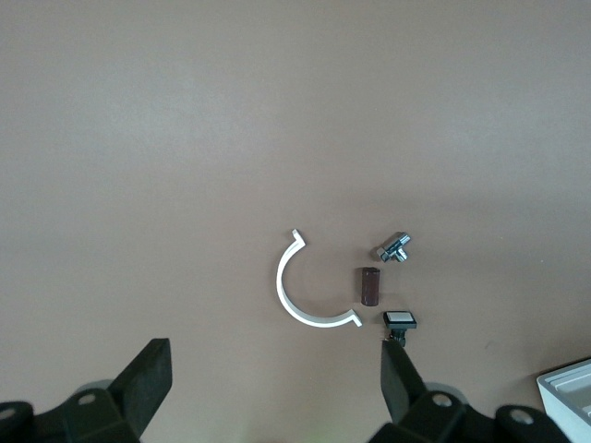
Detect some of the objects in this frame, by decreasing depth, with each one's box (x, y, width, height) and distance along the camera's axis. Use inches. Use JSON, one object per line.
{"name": "white plastic tray", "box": [537, 359, 54, 84], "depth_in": 24.8}
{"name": "white curved plastic part", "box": [276, 229, 86, 99], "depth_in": 24.3}
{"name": "black plastic part", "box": [382, 311, 35, 19], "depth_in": 23.7}
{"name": "dark brown cylinder", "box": [361, 267, 19, 39], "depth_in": 23.6}
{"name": "shiny metal pipe fitting", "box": [376, 233, 35, 29], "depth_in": 23.3}

